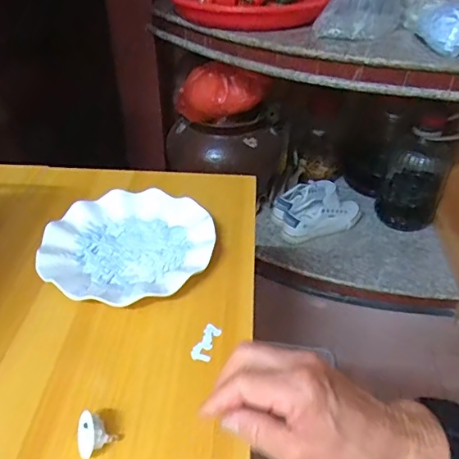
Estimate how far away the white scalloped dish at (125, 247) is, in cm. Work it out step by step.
Edge pixels: (34, 268), (214, 224)
Physical size ≈ 20.4 cm
Apparent size = sqrt((214 - 34)^2 + (268 - 224)^2) = 185 px
Focal length ≈ 470 px
Depth = focal length * physical size / apparent size = 470 * 20.4 / 185 = 51.8 cm
